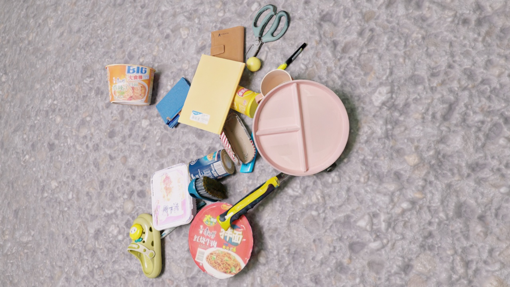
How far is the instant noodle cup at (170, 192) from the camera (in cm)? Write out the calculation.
Edges: (173, 165), (173, 227)
Actual size across the line of sight ≈ 17.8 cm
Size in the image = 227 - 165 = 62 px
Focal length ≈ 370 px
Distance from the camera = focal length × actual size / size in the image = 370 × 17.8 / 62 = 106.2 cm
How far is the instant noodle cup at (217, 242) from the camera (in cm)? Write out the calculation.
Edges: (219, 202), (219, 278)
Actual size across the line of sight ≈ 20.6 cm
Size in the image = 278 - 202 = 76 px
Distance from the camera = focal length × actual size / size in the image = 370 × 20.6 / 76 = 100.3 cm
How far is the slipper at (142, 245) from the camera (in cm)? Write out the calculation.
Edges: (146, 213), (149, 278)
Actual size across the line of sight ≈ 19.0 cm
Size in the image = √((149 - 146)² + (278 - 213)²) = 65 px
Distance from the camera = focal length × actual size / size in the image = 370 × 19.0 / 65 = 108.2 cm
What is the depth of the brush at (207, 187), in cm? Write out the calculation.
Edges: (188, 185), (226, 193)
Actual size across the line of sight ≈ 10.4 cm
Size in the image = √((226 - 188)² + (193 - 185)²) = 39 px
Distance from the camera = focal length × actual size / size in the image = 370 × 10.4 / 39 = 98.7 cm
